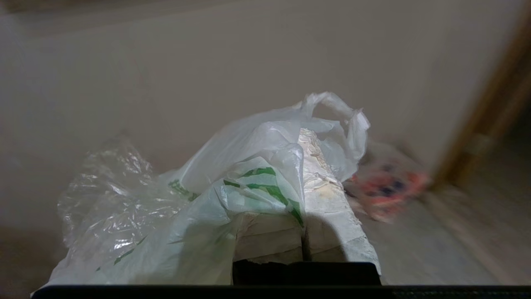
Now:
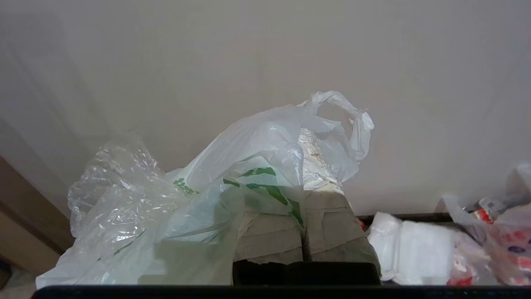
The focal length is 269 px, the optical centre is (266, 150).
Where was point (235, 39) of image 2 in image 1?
[117, 101]
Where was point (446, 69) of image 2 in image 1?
[281, 88]
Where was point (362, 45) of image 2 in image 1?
[217, 85]
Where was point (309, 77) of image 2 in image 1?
[186, 114]
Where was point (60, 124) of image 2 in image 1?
out of view
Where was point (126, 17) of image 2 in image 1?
[12, 103]
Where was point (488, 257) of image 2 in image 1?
[358, 205]
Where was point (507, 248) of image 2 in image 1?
[367, 194]
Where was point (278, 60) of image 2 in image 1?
[158, 108]
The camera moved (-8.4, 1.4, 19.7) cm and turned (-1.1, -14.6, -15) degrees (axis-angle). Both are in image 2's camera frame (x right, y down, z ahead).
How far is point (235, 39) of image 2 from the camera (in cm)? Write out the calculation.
Match in image 1: (117, 101)
Lens distortion: small
With the camera's turn undone = (117, 101) rotated by (1.1, 14.6, 15) degrees = (212, 75)
Parallax in y = 75 - 39 = 36 px
Pixels from centre = 75 - 150 = -75 px
Depth = (focal length * move down - pixels from centre * move ahead) / parallax = (269 * 1.4 - (-75) * 19.7) / 36 = (376.6 - (-1477.5)) / 36 = 1854.1 / 36 = 51.5 cm
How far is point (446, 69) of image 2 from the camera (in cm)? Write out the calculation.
Match in image 1: (281, 88)
Lens distortion: small
With the camera's turn undone = (281, 88) rotated by (1.1, 14.6, 15) degrees = (369, 95)
Parallax in x = 369 - 446 = -77 px
Pixels from centre = 369 - 266 = 103 px
Depth = (focal length * move right - pixels from centre * move ahead) / parallax = (269 * (-8.4) - 103 * 19.7) / (-77) = (-2259.6 - 2029.1) / (-77) = -4288.7 / (-77) = 55.7 cm
